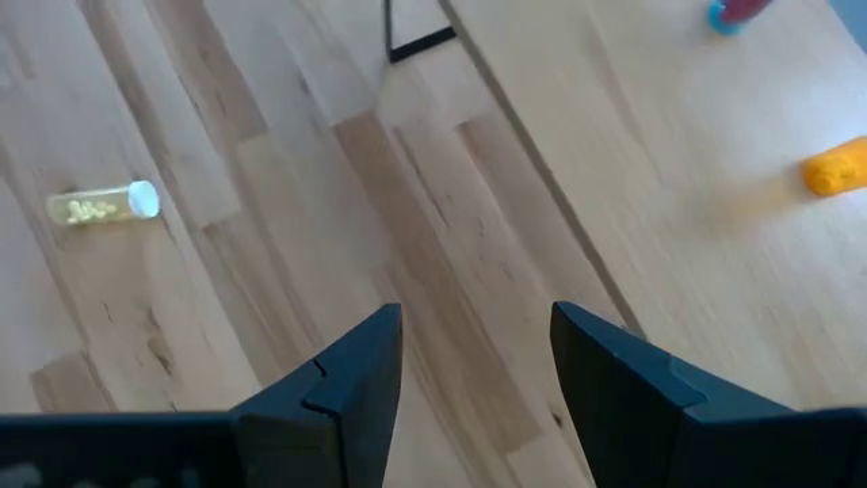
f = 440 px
**Question:** Would you say the orange bottle is farther from the viewer than the white cap at (142, 201), or closer to the viewer?
**Answer:** closer

**Question:** Tell me: which way should the gripper move sideways to avoid the white cap at (142, 201), left or right?
**Answer:** right

**Question:** To narrow the gripper's gap from the orange bottle, is a move to the left or to the right needed?
**Answer:** right

